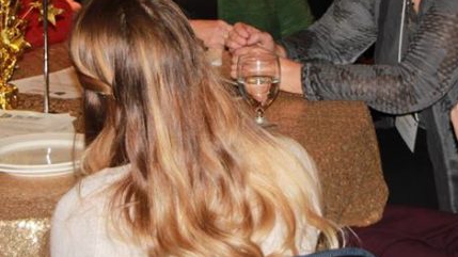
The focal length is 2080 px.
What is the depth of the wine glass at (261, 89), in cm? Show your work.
Opposite edges: (259, 54), (259, 124)
Physical size ~ 15.0 cm
Size in pixels = 124 - 54 = 70 px
Depth = focal length * physical size / size in pixels = 2080 * 15.0 / 70 = 445.7 cm
